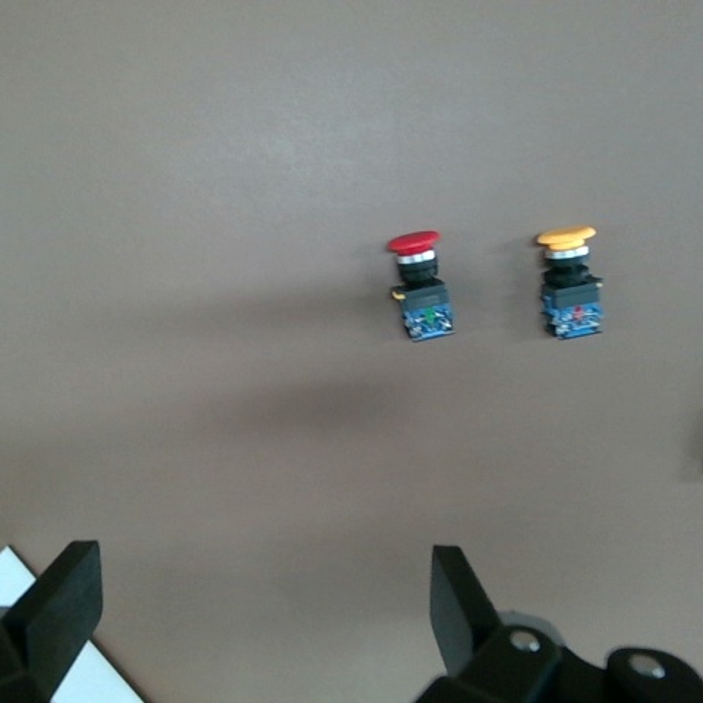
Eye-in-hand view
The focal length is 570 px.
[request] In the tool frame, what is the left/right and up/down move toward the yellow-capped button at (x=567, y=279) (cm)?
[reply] right by 20.5 cm; up by 8.5 cm
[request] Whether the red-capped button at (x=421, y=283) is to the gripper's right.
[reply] yes
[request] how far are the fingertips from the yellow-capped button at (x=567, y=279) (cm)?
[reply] 34.5 cm
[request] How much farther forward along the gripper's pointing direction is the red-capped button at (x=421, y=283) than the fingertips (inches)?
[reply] 10.7 in
